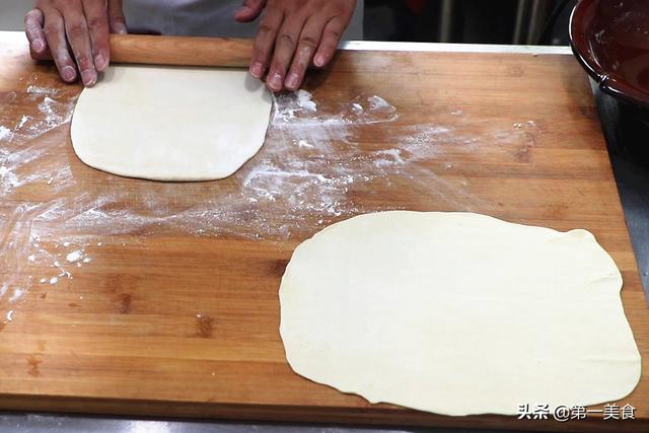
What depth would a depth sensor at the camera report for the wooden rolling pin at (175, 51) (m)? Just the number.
1.244
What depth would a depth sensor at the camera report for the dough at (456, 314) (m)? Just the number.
1.015
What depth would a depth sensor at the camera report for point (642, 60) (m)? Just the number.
1.176
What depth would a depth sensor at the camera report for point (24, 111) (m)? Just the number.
1.206
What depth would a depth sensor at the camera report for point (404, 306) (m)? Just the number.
1.022
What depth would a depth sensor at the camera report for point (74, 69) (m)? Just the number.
1.235
